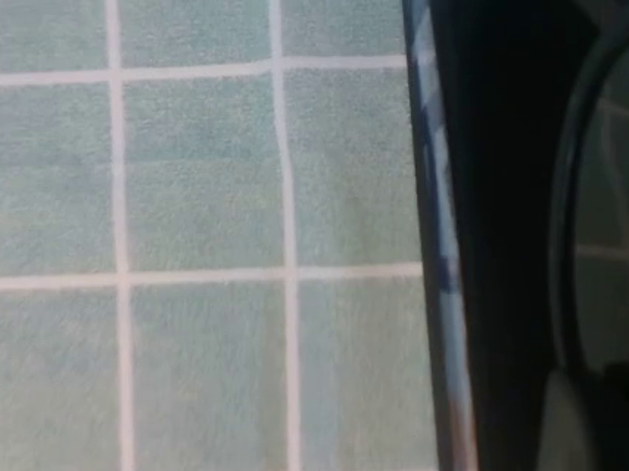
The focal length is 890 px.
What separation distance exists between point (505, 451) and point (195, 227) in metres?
0.098

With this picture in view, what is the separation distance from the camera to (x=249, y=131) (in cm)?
24.1

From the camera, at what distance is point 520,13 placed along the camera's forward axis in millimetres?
221

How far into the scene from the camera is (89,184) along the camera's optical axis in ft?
0.785

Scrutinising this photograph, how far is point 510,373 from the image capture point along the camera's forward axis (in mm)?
209

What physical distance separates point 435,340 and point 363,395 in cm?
2.4

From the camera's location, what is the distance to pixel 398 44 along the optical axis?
243 mm

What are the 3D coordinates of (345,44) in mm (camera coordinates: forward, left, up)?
(243, -8, 51)

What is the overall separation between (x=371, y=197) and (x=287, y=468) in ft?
0.248

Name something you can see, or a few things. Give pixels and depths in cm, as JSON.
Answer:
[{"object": "case", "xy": [495, 275], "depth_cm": 21.3}]

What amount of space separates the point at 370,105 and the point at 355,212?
2.9 cm

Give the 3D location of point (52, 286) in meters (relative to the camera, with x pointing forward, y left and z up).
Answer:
(0.237, 0.069, -0.014)

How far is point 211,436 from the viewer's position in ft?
0.769

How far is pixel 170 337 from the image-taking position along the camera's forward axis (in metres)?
0.236

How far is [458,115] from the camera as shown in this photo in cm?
21.9
